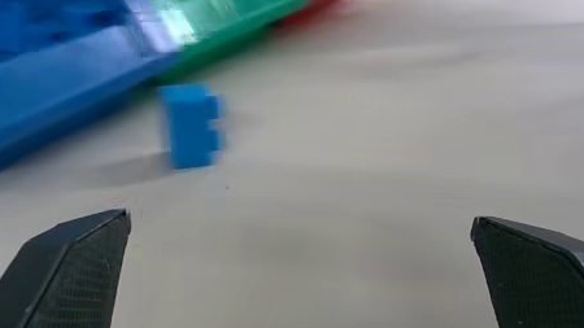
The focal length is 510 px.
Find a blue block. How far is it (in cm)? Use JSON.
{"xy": [191, 123], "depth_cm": 21.0}
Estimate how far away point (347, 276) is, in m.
0.164
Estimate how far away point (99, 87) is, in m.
0.210
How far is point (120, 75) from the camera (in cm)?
21.7
